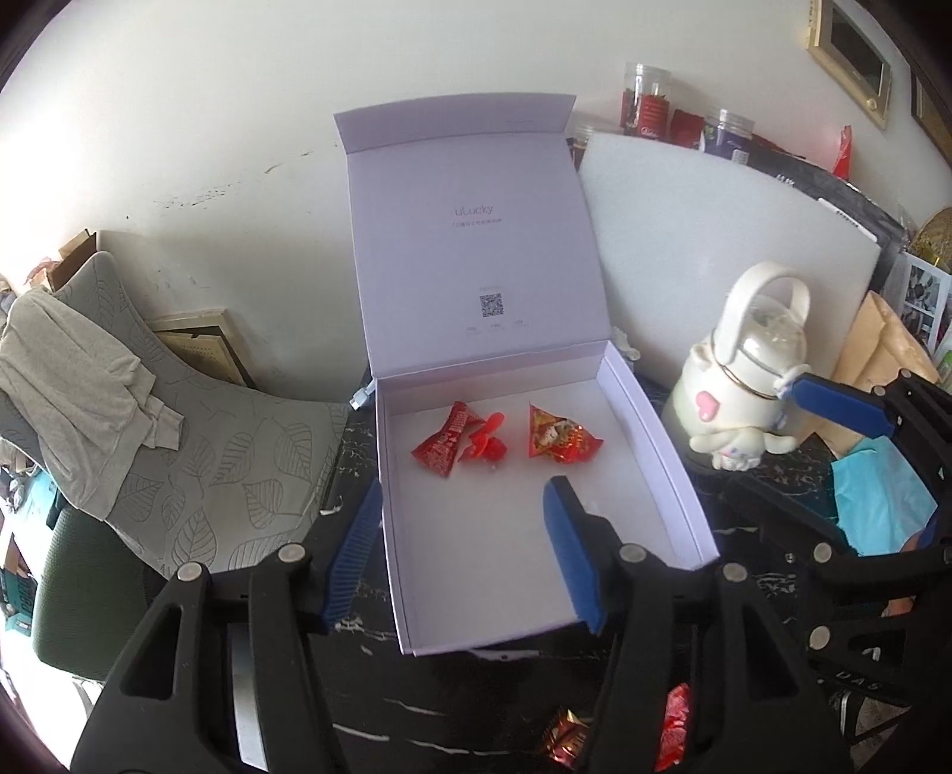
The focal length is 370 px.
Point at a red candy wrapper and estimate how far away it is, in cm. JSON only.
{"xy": [444, 444], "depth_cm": 31.7}
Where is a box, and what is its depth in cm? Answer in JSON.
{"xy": [655, 441], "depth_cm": 27.3}
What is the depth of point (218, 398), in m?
0.697
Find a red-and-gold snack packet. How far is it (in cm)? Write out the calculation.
Pixel: (560, 441)
Edges: (552, 459), (568, 418)
Span in the image = sqrt((568 - 552)^2 + (459 - 418)^2) = 44 px
Physical span ≈ 3.7 cm
Distance from the camera = focal length * physical span / span in the image = 370 * 3.7 / 44 = 31.1 cm
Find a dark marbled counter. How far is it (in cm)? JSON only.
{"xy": [476, 691], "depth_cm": 19.2}
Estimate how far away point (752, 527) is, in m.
0.245
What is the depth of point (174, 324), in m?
0.695
